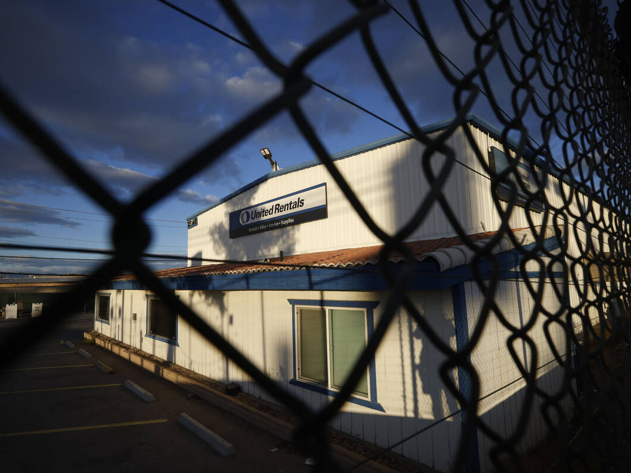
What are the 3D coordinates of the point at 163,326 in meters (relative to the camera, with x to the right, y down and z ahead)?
(-5.16, 3.04, 12.13)

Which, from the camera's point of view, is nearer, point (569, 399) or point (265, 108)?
point (265, 108)

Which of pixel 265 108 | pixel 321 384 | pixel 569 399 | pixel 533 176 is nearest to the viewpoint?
pixel 265 108

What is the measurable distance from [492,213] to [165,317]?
1053cm

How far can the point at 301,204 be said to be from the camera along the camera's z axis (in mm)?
11195

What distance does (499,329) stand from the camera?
603cm

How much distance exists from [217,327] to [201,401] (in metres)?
1.75

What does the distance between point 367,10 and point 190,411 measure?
879 centimetres

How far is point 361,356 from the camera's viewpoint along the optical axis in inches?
16.1

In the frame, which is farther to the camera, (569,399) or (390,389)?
(569,399)

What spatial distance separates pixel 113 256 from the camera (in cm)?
32

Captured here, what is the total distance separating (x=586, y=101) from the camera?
5.64 ft

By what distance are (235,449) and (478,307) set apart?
179 inches

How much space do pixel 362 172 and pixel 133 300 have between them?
1047 cm

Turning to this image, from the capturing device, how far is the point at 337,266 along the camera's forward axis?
19.1ft

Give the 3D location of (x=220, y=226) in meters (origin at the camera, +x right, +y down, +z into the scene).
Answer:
(-3.87, -0.42, 14.68)

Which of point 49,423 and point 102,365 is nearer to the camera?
point 49,423

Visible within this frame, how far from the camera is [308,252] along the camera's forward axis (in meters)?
10.9

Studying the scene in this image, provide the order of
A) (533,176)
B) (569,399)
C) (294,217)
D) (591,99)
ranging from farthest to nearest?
(294,217) → (569,399) → (591,99) → (533,176)

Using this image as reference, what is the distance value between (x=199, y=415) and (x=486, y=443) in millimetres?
5443

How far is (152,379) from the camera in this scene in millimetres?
10281

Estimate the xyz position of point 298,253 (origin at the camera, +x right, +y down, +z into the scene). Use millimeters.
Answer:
(-542, 522, 11239)

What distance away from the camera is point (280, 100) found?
15.5 inches
